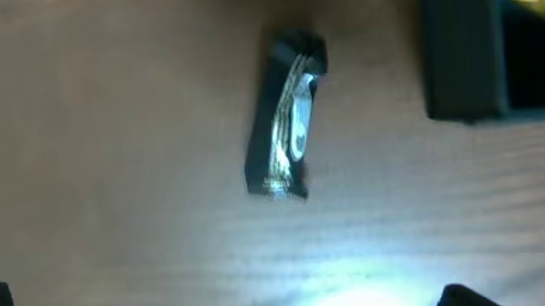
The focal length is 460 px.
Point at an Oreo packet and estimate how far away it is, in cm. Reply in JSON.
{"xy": [298, 62], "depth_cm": 20.5}
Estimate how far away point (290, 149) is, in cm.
21.0
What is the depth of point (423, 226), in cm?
22.2
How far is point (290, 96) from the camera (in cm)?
20.7
